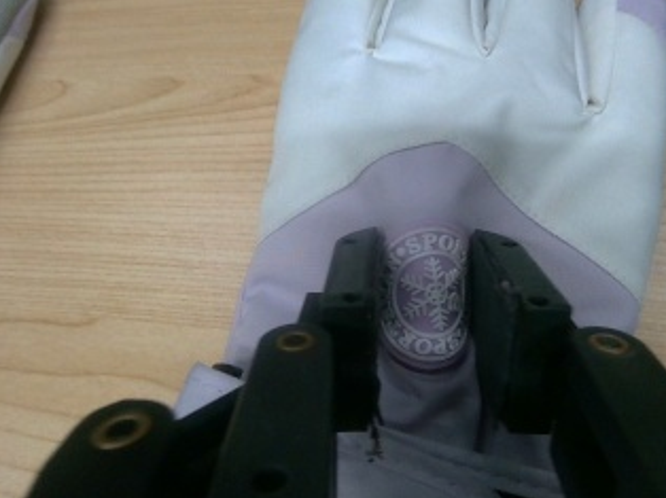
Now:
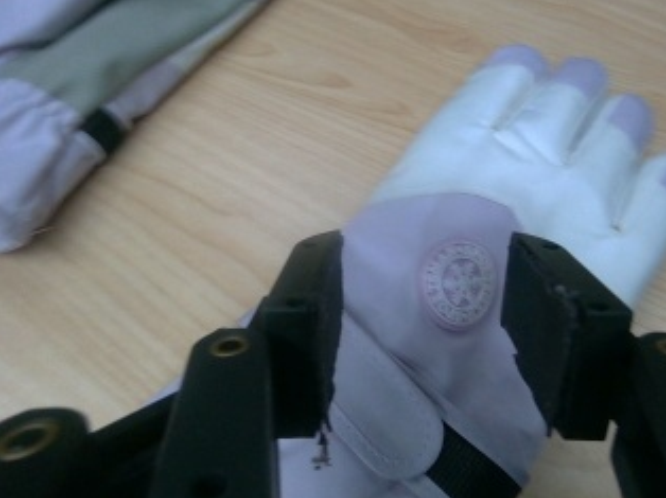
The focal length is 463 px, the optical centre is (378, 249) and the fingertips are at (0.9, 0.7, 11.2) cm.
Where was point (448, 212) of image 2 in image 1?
[369, 196]
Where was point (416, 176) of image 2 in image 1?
[305, 165]
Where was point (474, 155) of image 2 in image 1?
[362, 97]
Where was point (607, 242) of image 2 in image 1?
[590, 127]
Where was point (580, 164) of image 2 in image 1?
[504, 37]
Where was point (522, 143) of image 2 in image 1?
[416, 45]
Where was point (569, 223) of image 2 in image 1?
[530, 123]
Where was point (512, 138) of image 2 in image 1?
[400, 47]
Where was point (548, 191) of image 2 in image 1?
[483, 95]
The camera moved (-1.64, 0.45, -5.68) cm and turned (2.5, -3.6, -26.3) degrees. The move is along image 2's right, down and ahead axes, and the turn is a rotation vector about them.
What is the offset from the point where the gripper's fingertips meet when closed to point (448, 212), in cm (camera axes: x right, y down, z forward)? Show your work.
Same point in image 1: (369, 196)
Lens distortion: small
With the camera's turn undone = (369, 196) rotated by (-2.5, 3.6, 26.3) degrees = (417, 224)
Parallax in x = 417 - 448 = -31 px
Pixels from centre = 417 - 378 = 39 px
Depth = (focal length * move right - pixels from centre * move ahead) / parallax = (463 * (-1.64) - 39 * (-5.68)) / (-31) = (-759.32 - (-221.52)) / (-31) = -537.8 / (-31) = 17.3 cm
Right of the camera = (x - centre x) * depth / focal length = (448 - 378) * 17.3 / 463 = 2.6 cm
Down from the camera = (y - centre y) * depth / focal length = (212 - 249) * 17.3 / 463 = -1.4 cm
Offset = (right, down, depth) - fingertips = (2.6, -1.4, 17.3) - (0.9, 0.7, 11.2) = (1.7, -2.1, 6.1) cm
Between the fingers? no
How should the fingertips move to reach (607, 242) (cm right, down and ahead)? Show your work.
Same point in image 1: (590, 127)
Lens distortion: small
With the camera's turn undone = (590, 127) rotated by (-2.5, 3.6, 26.3) degrees = (653, 260)
Parallax in x = 653 - 607 = 46 px
Pixels from centre = 653 - 378 = 275 px
Depth = (focal length * move right - pixels from centre * move ahead) / parallax = (463 * (-1.64) - 275 * (-5.68)) / 46 = (-759.32 - (-1562)) / 46 = 802.68 / 46 = 17.4 cm
Right of the camera = (x - centre x) * depth / focal length = (607 - 378) * 17.4 / 463 = 8.6 cm
Down from the camera = (y - centre y) * depth / focal length = (242 - 249) * 17.4 / 463 = -0.3 cm
Offset = (right, down, depth) - fingertips = (8.6, -0.3, 17.4) - (0.9, 0.7, 11.2) = (7.7, -1.0, 6.2) cm
Between the fingers? no
